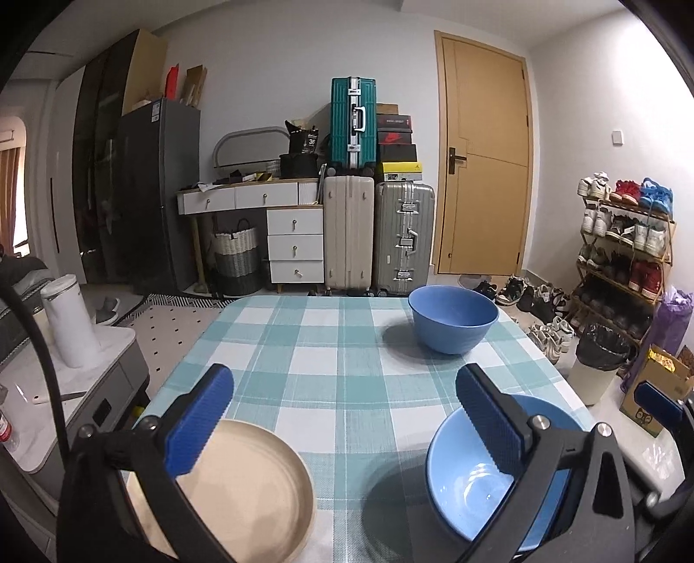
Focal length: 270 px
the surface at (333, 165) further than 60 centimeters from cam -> yes
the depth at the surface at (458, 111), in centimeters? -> The depth is 164.0 centimeters.
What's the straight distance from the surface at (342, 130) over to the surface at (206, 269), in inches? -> Estimated: 53.2 inches.
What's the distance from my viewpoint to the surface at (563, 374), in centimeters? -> 90.1 centimeters.
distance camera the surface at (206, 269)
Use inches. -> Close to 70.8 inches.
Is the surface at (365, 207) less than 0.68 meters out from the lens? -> no
